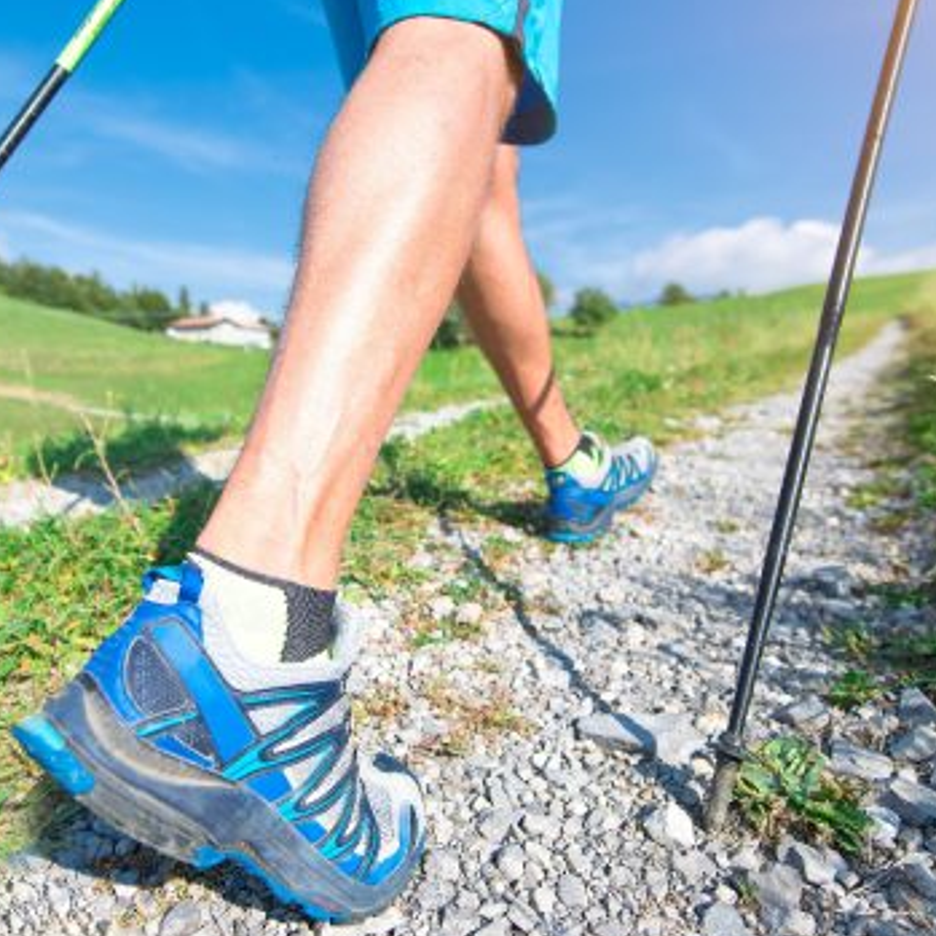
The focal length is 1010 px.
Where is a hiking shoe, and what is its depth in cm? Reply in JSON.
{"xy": [234, 757], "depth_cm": 68.7}
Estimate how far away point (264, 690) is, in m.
0.691
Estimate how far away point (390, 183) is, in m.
0.724
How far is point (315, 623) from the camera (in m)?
0.718
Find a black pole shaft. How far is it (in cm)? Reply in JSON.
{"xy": [811, 395], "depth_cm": 82.8}
